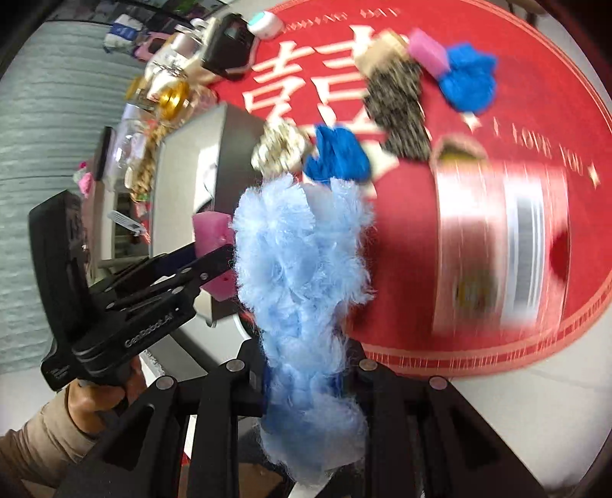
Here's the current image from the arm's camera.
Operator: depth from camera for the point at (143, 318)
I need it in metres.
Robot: 0.109m from the camera.
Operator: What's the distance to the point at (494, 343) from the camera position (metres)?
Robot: That's 0.181m.
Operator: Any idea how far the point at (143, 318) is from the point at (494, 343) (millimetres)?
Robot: About 316mm.
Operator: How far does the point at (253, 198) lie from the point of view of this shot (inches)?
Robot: It's 3.9in away.
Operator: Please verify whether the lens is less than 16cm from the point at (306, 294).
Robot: Yes
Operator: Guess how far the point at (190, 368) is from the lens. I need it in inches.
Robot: It's about 39.0in away.
